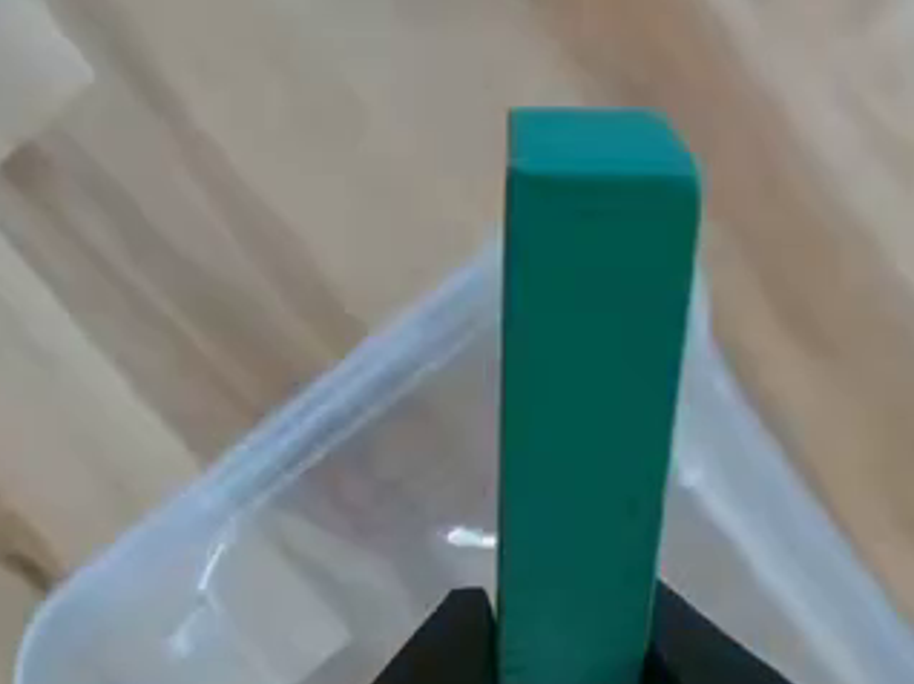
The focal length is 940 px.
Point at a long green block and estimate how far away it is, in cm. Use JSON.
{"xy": [599, 162], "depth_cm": 7.0}
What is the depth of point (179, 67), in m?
0.23
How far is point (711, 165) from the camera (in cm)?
23.8
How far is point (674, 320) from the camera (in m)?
0.07
